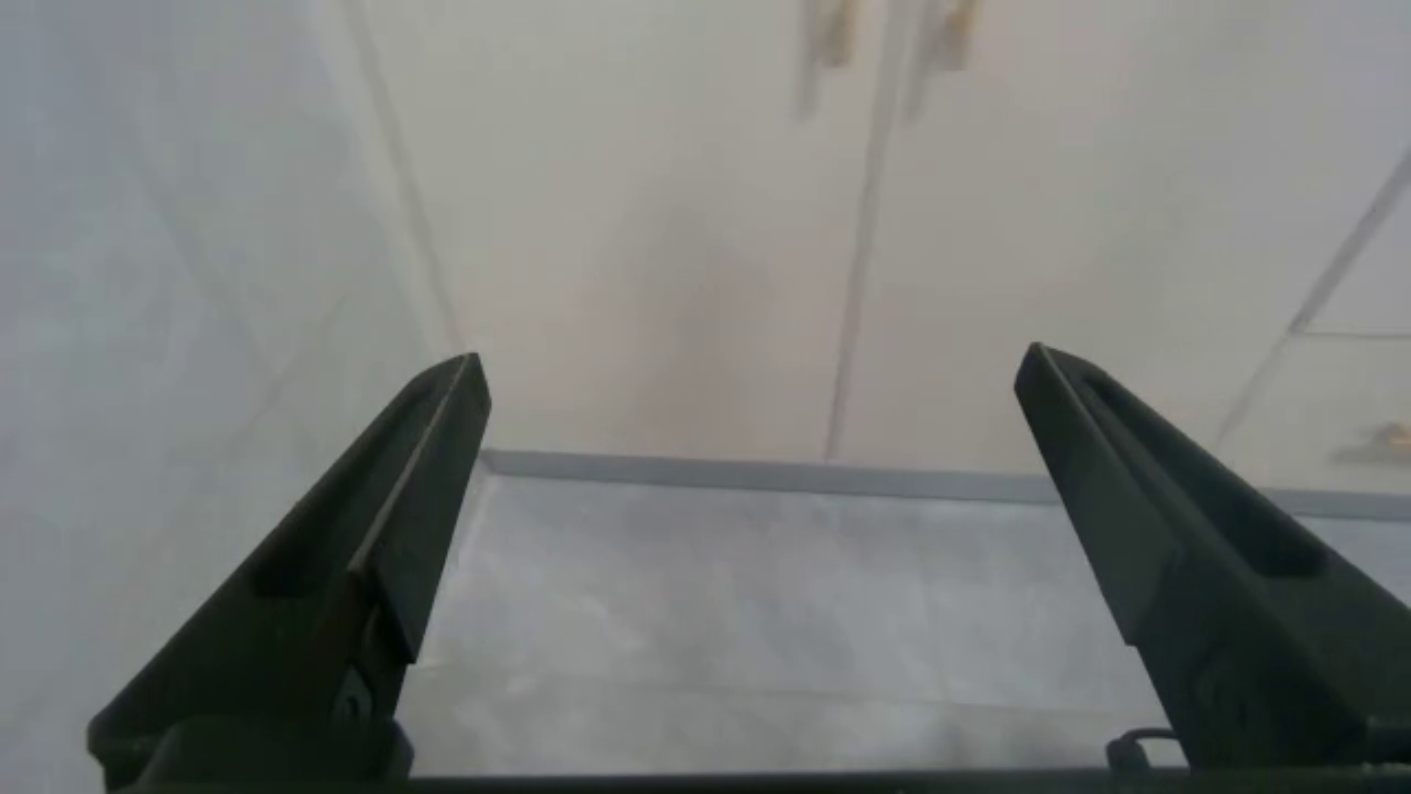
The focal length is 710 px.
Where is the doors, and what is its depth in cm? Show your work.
Location: (662, 201)
Endpoints: (433, 230), (856, 230)
Apparent size = 856 - 433 = 423 px
Actual size: about 36.1 cm
Depth = focal length * actual size / apparent size = 710 * 36.1 / 423 = 60.6 cm
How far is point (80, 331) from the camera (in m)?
0.35
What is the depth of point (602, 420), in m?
0.75
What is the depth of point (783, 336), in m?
0.66
